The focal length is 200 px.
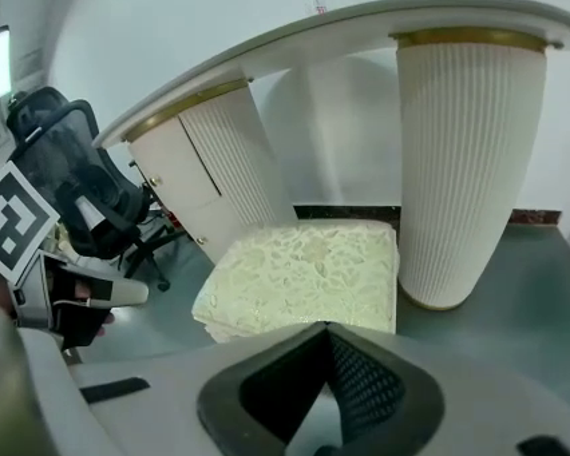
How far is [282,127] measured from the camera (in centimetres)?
74.7

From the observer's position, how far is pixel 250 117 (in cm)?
51.5

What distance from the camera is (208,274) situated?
1078 millimetres

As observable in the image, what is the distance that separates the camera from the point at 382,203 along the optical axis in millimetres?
816

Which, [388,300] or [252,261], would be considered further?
[252,261]

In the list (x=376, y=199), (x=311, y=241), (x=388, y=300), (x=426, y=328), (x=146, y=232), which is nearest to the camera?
(x=388, y=300)

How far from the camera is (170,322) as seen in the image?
0.951 meters

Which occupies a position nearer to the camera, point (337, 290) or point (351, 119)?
point (337, 290)

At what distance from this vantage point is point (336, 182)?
0.839 metres

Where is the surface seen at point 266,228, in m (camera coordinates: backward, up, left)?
(-0.438, 0.000, 0.039)

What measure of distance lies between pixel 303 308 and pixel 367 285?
10.2 cm

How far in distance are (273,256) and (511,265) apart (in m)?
0.895

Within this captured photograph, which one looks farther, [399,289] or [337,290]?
[399,289]

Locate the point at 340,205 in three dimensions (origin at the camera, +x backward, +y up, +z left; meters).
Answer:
(-0.927, 0.109, -0.261)

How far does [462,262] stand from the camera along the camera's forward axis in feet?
1.180

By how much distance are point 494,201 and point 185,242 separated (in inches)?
61.25

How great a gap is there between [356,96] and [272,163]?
345mm

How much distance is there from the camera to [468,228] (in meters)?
0.299

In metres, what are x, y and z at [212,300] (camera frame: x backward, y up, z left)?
(-0.370, -0.134, 0.140)

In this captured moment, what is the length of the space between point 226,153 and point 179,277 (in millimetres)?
962

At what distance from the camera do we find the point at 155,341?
905 millimetres

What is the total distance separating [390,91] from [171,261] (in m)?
1.463

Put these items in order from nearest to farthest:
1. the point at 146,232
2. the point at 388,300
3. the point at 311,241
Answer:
1. the point at 388,300
2. the point at 311,241
3. the point at 146,232
